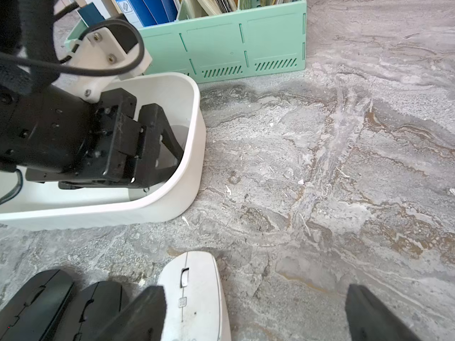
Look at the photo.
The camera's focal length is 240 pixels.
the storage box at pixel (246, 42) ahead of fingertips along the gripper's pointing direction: 0.294 m
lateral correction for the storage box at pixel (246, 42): left
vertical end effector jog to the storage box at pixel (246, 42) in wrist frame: up 0.077 m
